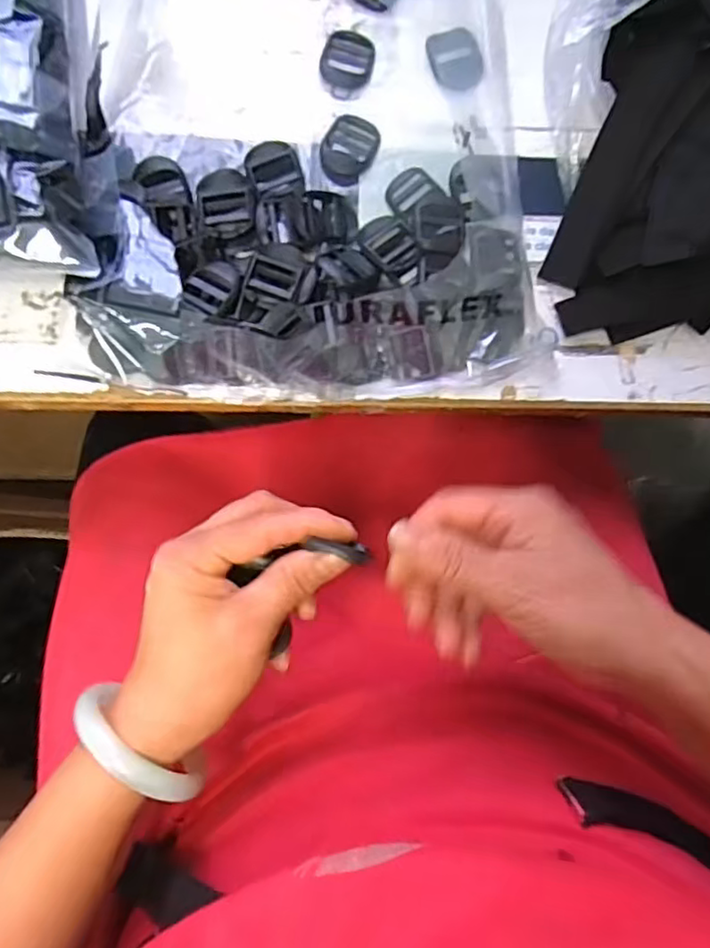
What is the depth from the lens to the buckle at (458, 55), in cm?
39.6
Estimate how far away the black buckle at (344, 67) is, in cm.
39.5
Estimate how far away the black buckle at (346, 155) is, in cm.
38.7
